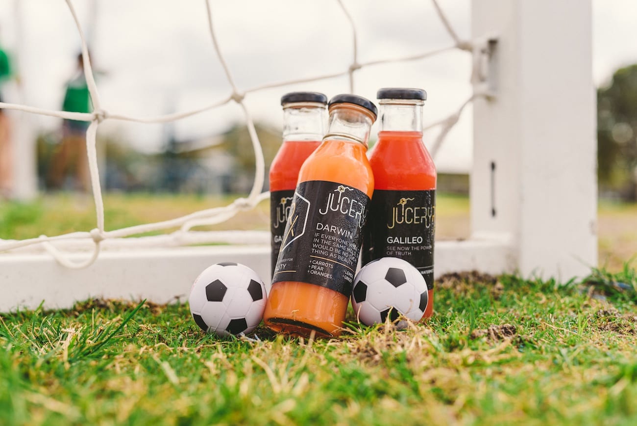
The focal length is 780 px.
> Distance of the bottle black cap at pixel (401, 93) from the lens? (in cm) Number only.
66
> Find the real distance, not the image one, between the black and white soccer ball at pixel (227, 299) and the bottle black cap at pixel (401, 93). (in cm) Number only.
22
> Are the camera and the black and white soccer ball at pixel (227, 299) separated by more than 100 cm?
no
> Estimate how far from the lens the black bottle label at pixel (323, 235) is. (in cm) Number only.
61
